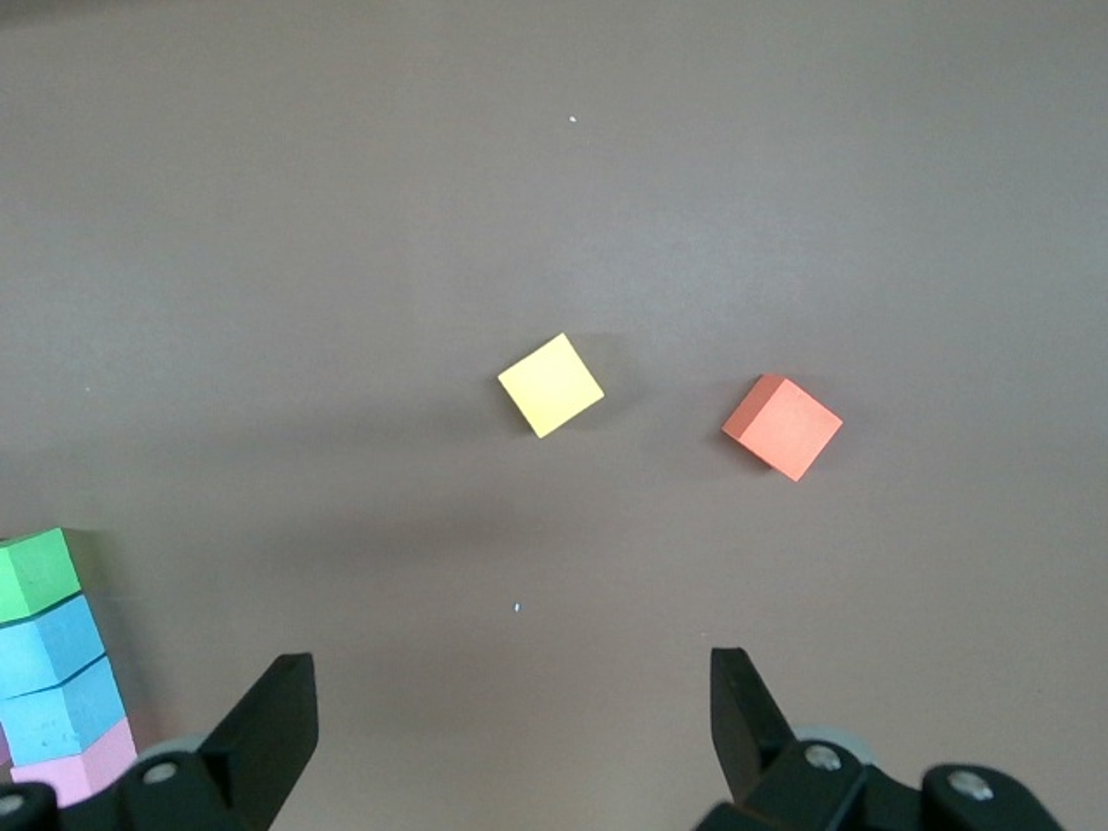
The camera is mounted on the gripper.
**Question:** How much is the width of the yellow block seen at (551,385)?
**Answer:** About 0.061 m

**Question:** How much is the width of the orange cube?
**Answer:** About 0.072 m

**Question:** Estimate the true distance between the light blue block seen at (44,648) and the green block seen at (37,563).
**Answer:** About 0.071 m

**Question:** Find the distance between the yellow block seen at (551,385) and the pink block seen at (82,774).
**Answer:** About 0.524 m

